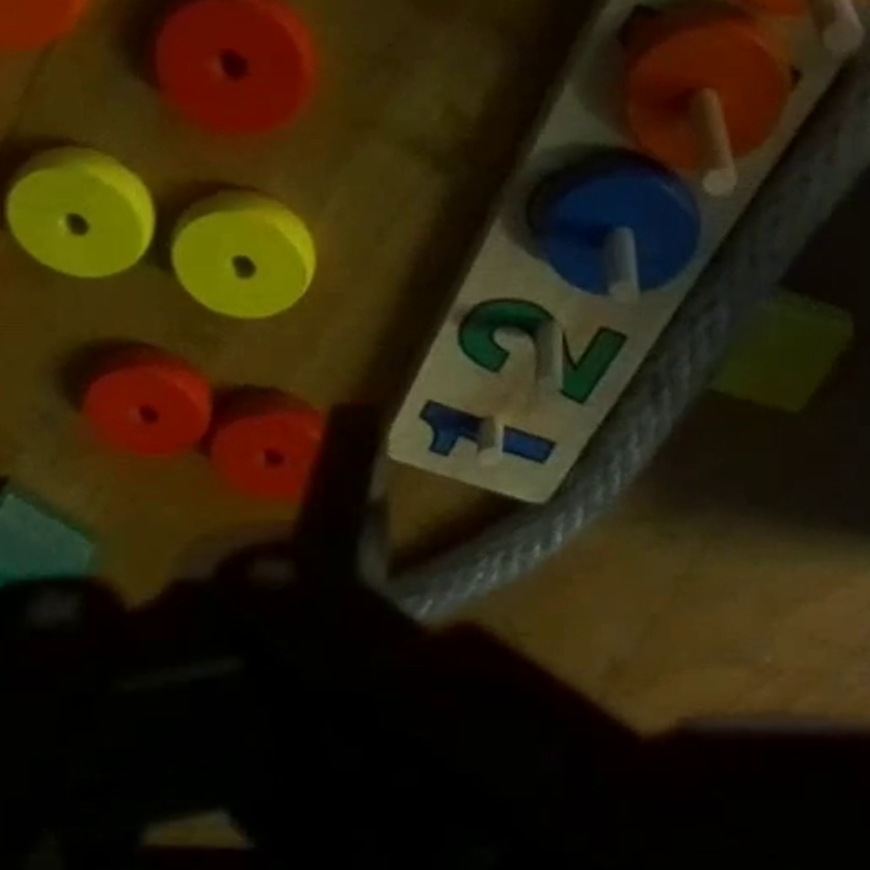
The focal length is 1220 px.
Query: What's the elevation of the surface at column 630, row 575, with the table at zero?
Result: 0mm.
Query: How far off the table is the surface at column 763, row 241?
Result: 18mm.
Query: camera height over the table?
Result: 254mm.
